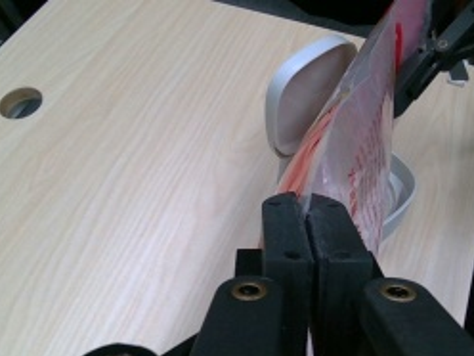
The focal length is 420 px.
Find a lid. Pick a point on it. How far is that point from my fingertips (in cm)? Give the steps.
Where the fingertips would meet: pixel (309, 237), depth ≈ 11.2 cm
Lid: pixel (308, 75), depth ≈ 25.6 cm
Forward = object depth − fingertip depth = 25.6 − 11.2 = 14.4 cm
Right of the fingertips ≈ 1.2 cm
Down from the fingertips ≈ -9.7 cm
Straight-line distance = √(forward² + right² + down²) = √(14.4² + 1.2² + (-9.7)²) = 17.4 cm
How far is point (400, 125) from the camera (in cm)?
45.5
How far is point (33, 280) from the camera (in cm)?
37.1
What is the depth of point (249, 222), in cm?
39.8
